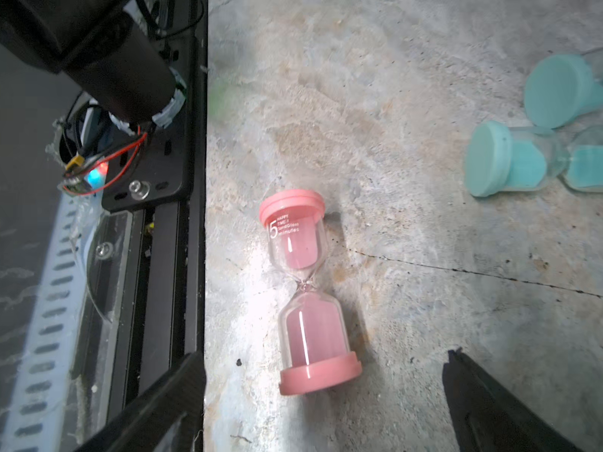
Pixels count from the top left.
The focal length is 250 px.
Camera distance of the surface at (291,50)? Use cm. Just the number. 26.3
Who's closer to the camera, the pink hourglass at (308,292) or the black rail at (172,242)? pink hourglass
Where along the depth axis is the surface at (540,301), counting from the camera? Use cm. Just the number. 14.2
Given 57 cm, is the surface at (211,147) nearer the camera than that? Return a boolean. True
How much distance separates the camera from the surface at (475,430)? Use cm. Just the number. 7.5
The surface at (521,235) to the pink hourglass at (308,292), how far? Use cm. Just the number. 14.4
